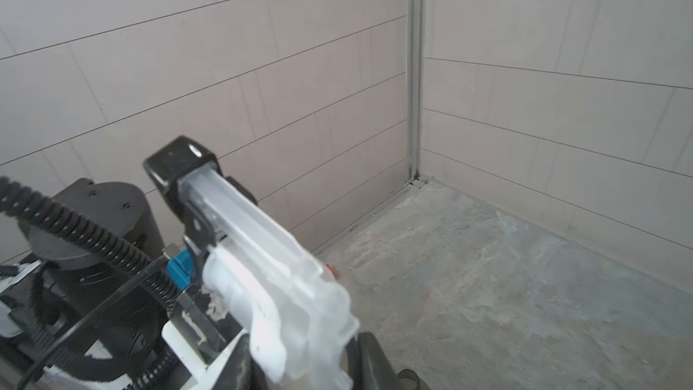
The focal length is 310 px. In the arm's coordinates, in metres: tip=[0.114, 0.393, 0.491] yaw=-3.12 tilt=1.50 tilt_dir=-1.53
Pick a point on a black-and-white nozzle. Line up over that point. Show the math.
Black-and-white nozzle: at (268, 284)
Spot straight below the gripper: (306, 348)
Error right in the image ≈ -0.003 m
Error up in the image ≈ -0.003 m
Image right, in the arm's axes = (cos(yaw), sin(yaw)) = (cos(-3.12), sin(-3.12)) = (-1.000, -0.022)
Image up, in the arm's axes = (-sin(yaw), cos(yaw)) = (0.022, -1.000)
Move = error right * image right + error up * image up = -0.003 * (-1.000, -0.022) + (-0.003) * (0.022, -1.000) = (0.003, 0.003) m
New position = tip + move = (0.114, 0.393) + (0.003, 0.003) = (0.117, 0.396) m
Distance to move = sqrt(0.003^2 + 0.003^2) = 0.004 m
Already lined up (within 0.02 m)? 0.004 < 0.02, so yes
